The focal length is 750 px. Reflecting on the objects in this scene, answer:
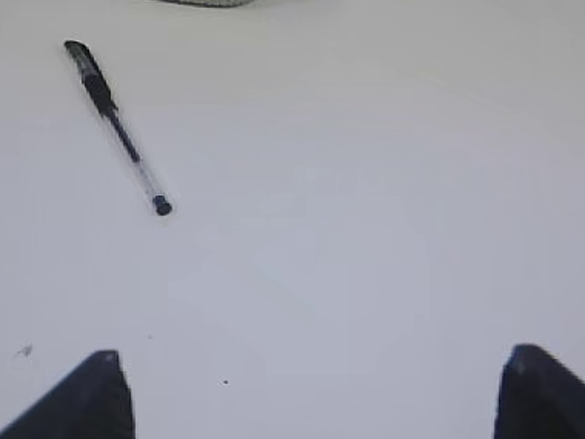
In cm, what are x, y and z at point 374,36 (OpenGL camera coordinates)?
(5.8, 12.8, -52.7)

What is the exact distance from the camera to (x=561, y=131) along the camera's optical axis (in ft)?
1.571

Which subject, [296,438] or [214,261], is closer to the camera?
[296,438]

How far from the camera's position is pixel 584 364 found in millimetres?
377

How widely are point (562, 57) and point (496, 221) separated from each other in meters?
0.164

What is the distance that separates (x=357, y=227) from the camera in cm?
42.2

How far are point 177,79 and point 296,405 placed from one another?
233 mm

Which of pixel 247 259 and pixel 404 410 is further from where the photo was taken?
pixel 247 259

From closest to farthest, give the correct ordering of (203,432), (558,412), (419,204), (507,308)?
(558,412), (203,432), (507,308), (419,204)

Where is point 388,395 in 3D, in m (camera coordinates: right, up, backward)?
(0.046, -0.084, -0.362)

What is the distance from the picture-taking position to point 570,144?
0.472m

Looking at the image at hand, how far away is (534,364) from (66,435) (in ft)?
0.209

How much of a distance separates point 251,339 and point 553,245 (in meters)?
0.180

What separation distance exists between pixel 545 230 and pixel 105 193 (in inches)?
9.84

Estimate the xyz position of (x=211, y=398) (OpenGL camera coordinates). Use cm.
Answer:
(-3.8, -8.3, -35.6)

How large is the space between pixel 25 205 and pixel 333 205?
0.552 feet

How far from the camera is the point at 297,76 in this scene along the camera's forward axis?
19.52 inches

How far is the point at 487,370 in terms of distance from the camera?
373 millimetres

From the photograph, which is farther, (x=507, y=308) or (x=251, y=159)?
(x=251, y=159)

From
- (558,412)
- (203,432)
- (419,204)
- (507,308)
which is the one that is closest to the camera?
(558,412)

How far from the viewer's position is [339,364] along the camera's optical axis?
1.213ft

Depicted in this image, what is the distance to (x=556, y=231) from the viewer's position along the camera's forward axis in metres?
0.429

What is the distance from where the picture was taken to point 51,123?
456mm
